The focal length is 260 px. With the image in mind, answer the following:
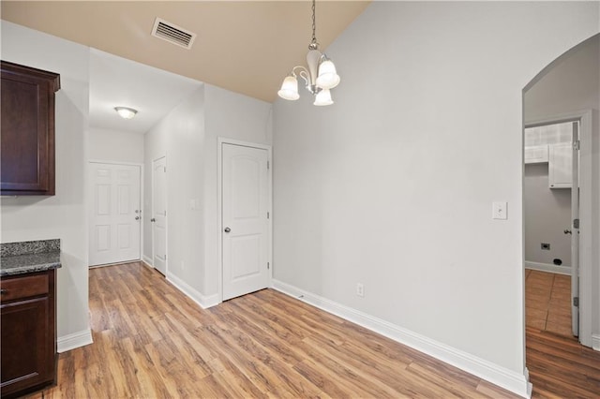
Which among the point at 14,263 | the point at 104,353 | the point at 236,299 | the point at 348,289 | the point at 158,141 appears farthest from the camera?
the point at 158,141

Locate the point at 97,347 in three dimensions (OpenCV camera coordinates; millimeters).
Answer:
(-1793, 1318, 2318)

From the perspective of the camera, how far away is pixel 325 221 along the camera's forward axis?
123 inches

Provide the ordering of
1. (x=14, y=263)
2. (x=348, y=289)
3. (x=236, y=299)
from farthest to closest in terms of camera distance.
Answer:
(x=236, y=299) → (x=348, y=289) → (x=14, y=263)

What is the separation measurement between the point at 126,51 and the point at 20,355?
2.62 metres

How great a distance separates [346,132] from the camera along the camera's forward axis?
287 centimetres

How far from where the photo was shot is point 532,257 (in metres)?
4.84

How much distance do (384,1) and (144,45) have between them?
240 centimetres

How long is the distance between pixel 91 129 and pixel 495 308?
21.5ft

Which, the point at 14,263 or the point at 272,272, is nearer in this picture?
the point at 14,263

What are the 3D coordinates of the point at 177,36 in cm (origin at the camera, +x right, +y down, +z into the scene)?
(-119, -159, 254)

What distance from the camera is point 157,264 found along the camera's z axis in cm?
475

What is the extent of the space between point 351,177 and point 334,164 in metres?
0.29

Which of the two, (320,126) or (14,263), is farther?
(320,126)

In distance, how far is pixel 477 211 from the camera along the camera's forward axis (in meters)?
2.01

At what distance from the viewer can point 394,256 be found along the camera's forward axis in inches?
98.3

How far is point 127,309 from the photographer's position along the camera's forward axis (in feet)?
10.2

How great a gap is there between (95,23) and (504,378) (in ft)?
14.1

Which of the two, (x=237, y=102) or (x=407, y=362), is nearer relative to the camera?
(x=407, y=362)

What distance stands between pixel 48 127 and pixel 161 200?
265 centimetres

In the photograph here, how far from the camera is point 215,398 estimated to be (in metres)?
1.75

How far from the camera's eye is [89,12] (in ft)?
7.12

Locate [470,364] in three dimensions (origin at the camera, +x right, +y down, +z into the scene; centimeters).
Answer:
(132, 128, 202)
